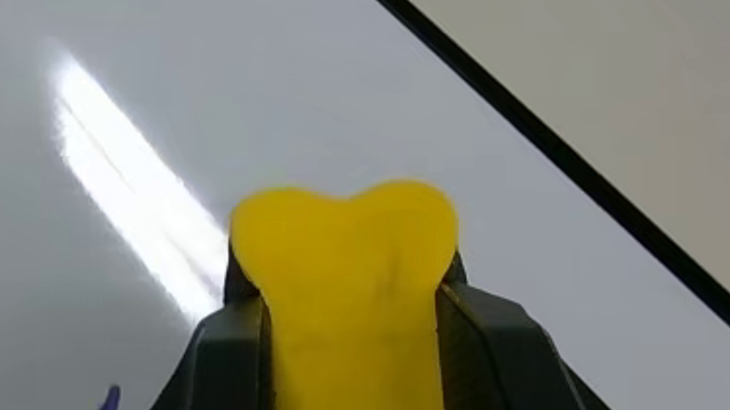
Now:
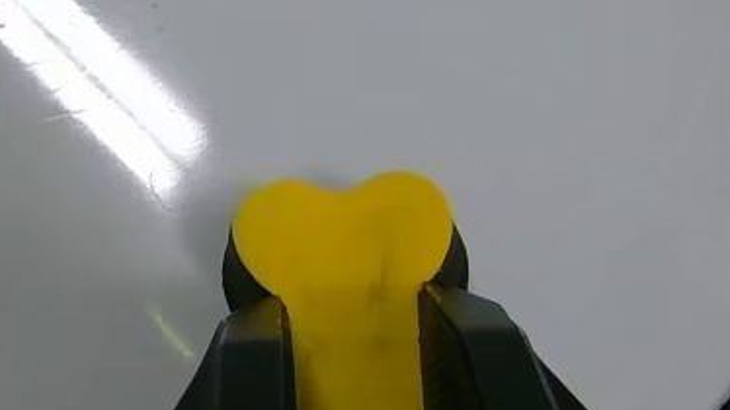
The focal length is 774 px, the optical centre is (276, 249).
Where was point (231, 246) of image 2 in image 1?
on the gripper
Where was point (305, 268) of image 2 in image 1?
moved
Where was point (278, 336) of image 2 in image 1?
on the gripper
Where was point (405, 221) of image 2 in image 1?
moved
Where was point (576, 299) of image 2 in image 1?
out of view
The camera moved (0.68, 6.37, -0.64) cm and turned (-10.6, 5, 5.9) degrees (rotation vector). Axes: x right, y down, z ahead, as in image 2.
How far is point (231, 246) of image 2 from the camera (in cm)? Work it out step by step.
Match in image 1: it moves with the camera, so can't triangulate
Depth by eye ≈ 10.8 cm
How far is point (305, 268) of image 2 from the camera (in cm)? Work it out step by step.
Match in image 1: it moved, so can't triangulate
Depth by eye ≈ 10.2 cm
